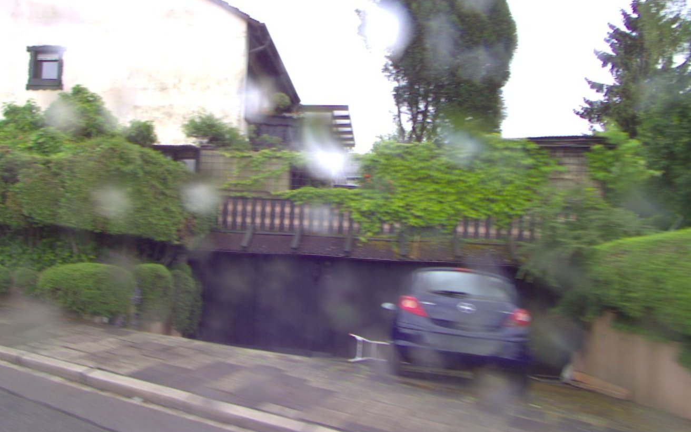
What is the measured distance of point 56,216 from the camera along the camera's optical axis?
25.6 ft

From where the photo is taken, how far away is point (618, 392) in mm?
8479

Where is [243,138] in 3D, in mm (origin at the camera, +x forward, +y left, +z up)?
(12734, 2519, 1813)

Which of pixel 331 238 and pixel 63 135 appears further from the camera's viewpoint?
pixel 331 238

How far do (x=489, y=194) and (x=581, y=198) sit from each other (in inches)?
80.9

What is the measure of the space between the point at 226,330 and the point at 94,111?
5.09 m

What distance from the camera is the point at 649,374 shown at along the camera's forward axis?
7606 mm

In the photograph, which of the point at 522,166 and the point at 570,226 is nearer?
the point at 570,226

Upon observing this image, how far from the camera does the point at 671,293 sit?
237 inches

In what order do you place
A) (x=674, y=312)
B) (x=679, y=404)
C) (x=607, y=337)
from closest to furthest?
1. (x=674, y=312)
2. (x=679, y=404)
3. (x=607, y=337)

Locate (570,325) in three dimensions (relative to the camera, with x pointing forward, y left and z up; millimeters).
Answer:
(10012, -4124, -1968)

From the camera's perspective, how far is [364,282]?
1111cm

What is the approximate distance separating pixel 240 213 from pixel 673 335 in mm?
7960

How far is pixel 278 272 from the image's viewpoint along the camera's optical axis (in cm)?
1122

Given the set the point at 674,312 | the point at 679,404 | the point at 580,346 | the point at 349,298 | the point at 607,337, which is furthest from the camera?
the point at 349,298

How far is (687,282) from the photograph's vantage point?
5599mm

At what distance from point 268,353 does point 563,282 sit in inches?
241

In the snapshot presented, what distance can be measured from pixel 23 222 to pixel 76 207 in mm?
905

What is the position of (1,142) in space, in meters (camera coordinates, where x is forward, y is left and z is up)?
(8.64, 6.03, 1.25)

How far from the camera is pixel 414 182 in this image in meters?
11.2

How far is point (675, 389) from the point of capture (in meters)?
6.82

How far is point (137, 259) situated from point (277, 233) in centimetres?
296

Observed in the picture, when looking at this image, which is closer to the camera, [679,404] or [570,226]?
[679,404]
